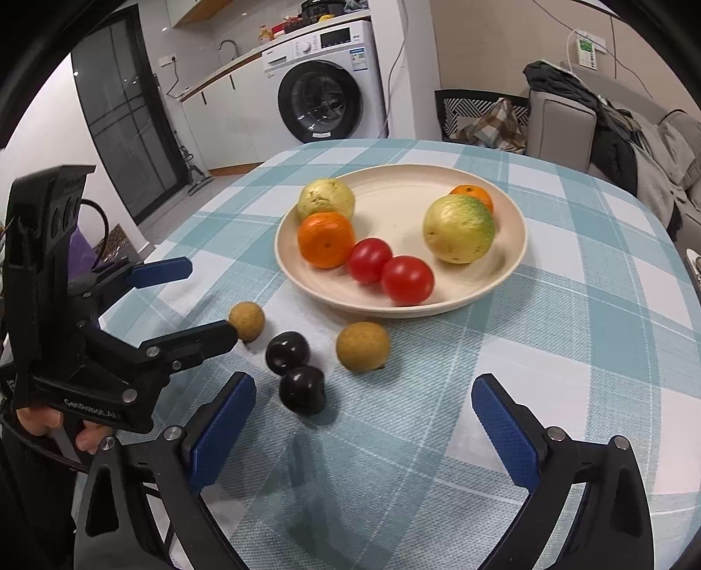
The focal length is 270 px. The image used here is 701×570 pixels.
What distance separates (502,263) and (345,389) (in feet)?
0.435

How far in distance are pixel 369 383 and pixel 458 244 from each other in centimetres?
9.7

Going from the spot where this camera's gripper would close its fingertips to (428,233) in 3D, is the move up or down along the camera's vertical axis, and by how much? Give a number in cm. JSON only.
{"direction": "up", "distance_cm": 8.1}

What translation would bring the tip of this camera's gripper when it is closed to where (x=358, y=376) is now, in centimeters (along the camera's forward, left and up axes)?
(1.6, 0.4, -0.4)

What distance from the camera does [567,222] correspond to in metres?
0.206

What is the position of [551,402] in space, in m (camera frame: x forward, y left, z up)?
(0.113, -0.103, -0.054)

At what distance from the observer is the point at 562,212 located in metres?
0.217

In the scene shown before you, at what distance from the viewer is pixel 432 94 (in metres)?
1.046

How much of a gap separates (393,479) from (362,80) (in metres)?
1.265

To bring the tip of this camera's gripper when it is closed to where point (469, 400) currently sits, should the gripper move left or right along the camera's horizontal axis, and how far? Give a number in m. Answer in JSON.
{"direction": "right", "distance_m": 0.054}

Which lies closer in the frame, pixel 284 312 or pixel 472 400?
pixel 472 400

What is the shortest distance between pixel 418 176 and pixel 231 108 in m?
1.847

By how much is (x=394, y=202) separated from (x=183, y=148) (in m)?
2.397

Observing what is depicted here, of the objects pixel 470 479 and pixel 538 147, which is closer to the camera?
pixel 470 479

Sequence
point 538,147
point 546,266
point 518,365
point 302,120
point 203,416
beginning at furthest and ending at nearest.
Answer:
1. point 302,120
2. point 538,147
3. point 546,266
4. point 518,365
5. point 203,416

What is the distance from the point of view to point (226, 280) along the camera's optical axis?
221 mm

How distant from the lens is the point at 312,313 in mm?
181

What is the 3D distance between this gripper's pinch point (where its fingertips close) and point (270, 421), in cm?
6.1

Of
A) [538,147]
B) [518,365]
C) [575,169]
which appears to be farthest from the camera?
[538,147]

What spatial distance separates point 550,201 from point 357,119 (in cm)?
105.3

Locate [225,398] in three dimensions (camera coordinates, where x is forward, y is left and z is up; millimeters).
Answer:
(85, 51, -35)

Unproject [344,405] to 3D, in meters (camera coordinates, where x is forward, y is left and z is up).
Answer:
(0.136, 0.010, -0.054)

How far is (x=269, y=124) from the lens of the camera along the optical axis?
1.310 meters

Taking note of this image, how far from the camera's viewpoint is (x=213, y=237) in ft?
0.926

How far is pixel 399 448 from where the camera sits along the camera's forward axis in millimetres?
116

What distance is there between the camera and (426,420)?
0.405ft

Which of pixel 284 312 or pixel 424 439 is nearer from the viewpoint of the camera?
pixel 424 439
